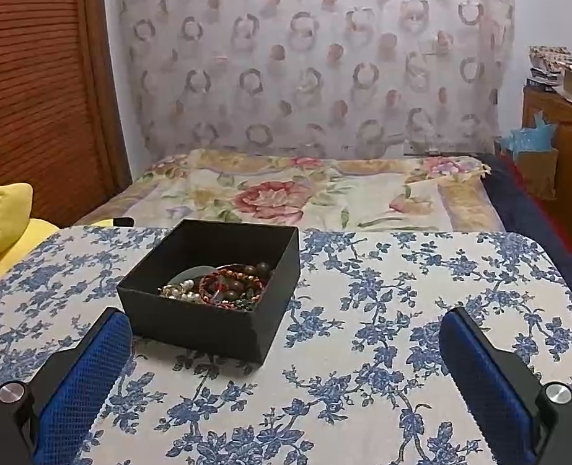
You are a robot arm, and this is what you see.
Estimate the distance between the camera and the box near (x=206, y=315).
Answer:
0.28 meters.
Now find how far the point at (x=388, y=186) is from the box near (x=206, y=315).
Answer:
1.09 meters.
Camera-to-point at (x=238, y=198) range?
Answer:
1.28 meters.
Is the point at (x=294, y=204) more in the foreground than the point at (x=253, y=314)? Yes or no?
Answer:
No.
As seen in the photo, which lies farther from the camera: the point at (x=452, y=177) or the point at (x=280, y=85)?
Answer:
The point at (x=280, y=85).
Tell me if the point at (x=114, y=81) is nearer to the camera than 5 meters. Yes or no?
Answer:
Yes.
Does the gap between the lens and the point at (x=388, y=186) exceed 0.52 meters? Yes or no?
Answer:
Yes.
